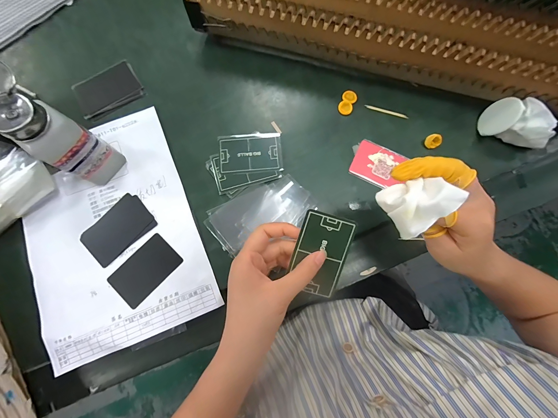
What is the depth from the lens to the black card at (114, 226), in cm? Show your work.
Opposite edges: (89, 252), (145, 206)
True size parallel to the image plane ≈ 9.7 cm
Apparent size = √((145 − 89)² + (252 − 206)²) = 72 px
Focal length ≈ 250 px
Distance = focal length × true size ÷ apparent size = 250 × 9.7 ÷ 72 = 33.7 cm
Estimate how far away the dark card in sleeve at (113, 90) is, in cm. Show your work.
Opposite edges: (79, 105), (137, 76)
True size parallel to the image plane ≈ 9.7 cm
Apparent size = √((137 − 79)² + (105 − 76)²) = 65 px
Distance = focal length × true size ÷ apparent size = 250 × 9.7 ÷ 65 = 37.3 cm
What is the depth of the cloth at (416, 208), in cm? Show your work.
Opposite edges: (399, 236), (467, 191)
True size parallel to the image plane ≈ 6.5 cm
Apparent size = √((467 − 399)² + (236 − 191)²) = 82 px
Distance = focal length × true size ÷ apparent size = 250 × 6.5 ÷ 82 = 19.8 cm
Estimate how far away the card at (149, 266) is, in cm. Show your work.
Opposite edges: (119, 295), (170, 246)
True size parallel to the image plane ≈ 9.1 cm
Apparent size = √((170 − 119)² + (295 − 246)²) = 71 px
Distance = focal length × true size ÷ apparent size = 250 × 9.1 ÷ 71 = 32.0 cm
